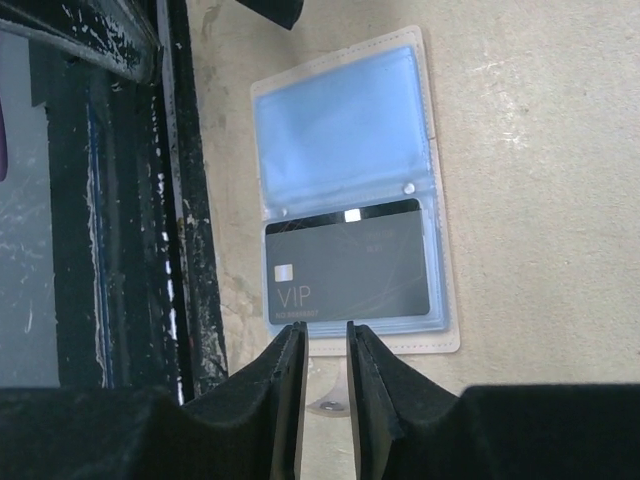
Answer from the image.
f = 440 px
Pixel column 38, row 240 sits 13 inches from the camera.
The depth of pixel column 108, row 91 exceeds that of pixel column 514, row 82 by 5 inches.
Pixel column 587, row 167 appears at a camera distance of 7 inches.
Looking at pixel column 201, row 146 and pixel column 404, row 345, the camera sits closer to pixel column 404, row 345.
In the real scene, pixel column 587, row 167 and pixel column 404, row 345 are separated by 4 inches, point to point.
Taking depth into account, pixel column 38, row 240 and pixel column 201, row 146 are 6 inches apart.
